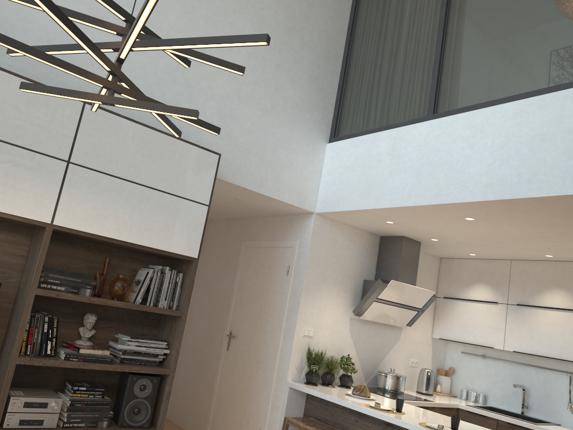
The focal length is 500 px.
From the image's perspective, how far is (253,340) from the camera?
494 cm

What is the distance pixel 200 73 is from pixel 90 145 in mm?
1270

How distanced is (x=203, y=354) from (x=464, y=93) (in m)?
3.82

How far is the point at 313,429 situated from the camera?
3844mm

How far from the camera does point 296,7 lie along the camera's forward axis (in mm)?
4685

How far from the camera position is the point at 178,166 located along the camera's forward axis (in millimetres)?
3467

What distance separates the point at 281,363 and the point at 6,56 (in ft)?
10.6

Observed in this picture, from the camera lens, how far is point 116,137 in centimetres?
320

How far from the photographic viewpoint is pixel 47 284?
2.96 m

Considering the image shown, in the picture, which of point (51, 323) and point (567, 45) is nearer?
point (51, 323)

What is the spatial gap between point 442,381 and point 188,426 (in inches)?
114

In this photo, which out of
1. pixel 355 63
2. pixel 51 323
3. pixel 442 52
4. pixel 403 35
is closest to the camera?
pixel 51 323

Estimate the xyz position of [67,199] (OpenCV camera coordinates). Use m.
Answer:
(-1.32, -0.10, 3.00)

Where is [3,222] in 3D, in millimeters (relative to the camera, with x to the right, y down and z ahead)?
(-1752, 47, 3068)

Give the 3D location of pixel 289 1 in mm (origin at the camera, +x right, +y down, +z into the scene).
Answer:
(23, -1991, 4629)

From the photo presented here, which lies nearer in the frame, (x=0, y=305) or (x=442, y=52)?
(x=0, y=305)

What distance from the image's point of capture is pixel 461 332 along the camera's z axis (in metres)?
5.51

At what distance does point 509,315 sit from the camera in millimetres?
5147

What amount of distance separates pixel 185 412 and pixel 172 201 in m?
3.14

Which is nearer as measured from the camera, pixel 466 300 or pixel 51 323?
pixel 51 323

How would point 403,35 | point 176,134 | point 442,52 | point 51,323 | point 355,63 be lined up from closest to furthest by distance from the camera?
point 176,134, point 51,323, point 442,52, point 403,35, point 355,63

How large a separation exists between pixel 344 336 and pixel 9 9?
12.6 ft

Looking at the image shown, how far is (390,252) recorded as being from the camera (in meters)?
5.12
